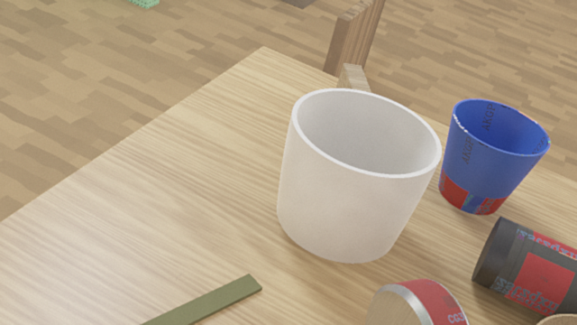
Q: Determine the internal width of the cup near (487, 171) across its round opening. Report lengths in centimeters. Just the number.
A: 9.1
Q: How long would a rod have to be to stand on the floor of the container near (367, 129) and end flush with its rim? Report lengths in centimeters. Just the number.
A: 9.3
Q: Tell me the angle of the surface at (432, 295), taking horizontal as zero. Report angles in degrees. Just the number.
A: 9
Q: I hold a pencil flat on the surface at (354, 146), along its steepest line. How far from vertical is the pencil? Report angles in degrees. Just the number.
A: 5
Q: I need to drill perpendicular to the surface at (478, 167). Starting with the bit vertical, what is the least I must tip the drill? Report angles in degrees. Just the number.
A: 80
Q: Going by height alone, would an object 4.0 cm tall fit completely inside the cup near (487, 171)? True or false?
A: True.
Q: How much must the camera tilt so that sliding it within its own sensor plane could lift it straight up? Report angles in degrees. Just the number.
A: 35
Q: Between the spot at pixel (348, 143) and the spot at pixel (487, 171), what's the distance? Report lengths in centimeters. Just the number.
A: 13.1
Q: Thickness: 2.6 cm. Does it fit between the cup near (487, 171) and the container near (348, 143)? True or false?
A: True.
